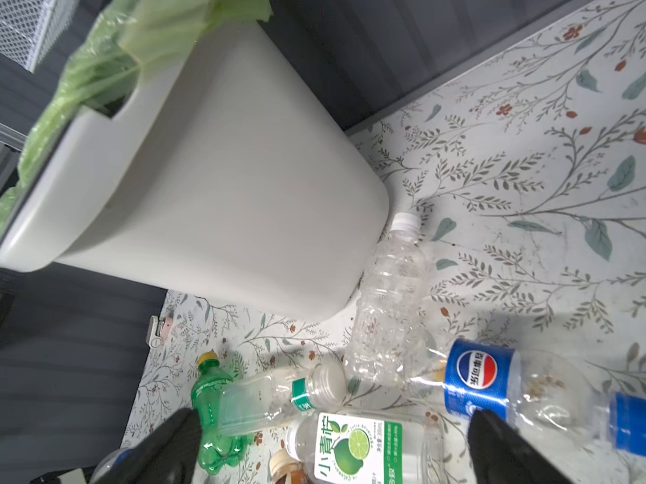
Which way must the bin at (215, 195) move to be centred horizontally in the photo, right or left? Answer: right
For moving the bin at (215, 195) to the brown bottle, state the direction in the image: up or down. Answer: down
